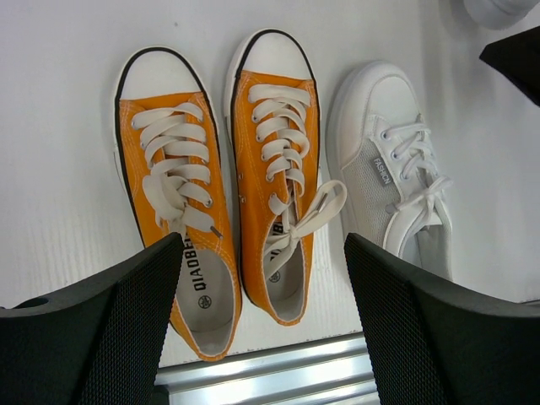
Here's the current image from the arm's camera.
Prompt: How far should the hand move laterally to line up with the white shoe at pixel column 380, row 149? Answer in a sentence.
Response: I need to move sideways to line up with the white shoe at pixel column 380, row 149, and the move is 100 mm right.

Prompt: Quick check: fingertips to the white shoe at pixel column 380, row 149, along the approach axis, how far? Answer in a sentence.
Response: The white shoe at pixel column 380, row 149 lies ahead of the gripper tips, along the gripper axis, by 139 mm.

